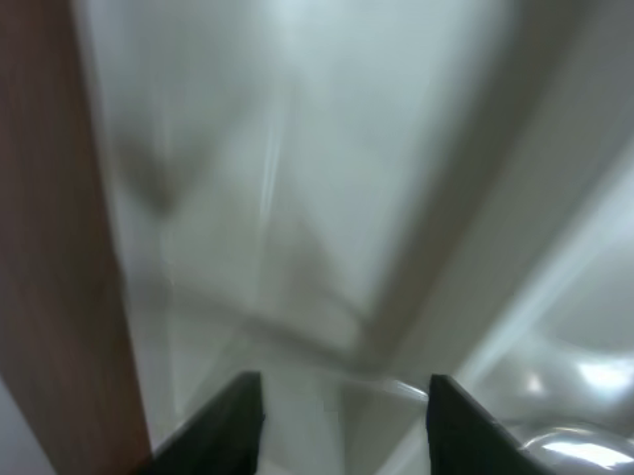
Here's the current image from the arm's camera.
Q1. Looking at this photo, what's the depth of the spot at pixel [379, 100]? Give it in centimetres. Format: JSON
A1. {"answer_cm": 13.4}

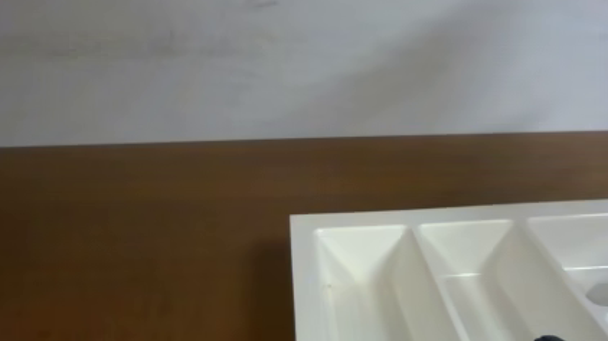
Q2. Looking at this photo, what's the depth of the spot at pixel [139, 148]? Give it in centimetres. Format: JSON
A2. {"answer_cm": 59.9}

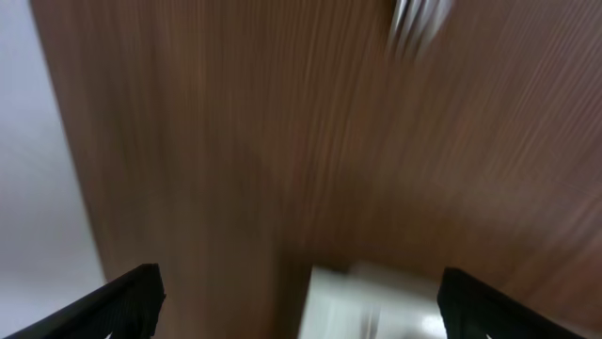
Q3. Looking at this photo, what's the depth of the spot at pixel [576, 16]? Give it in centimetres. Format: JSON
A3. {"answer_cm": 14.0}

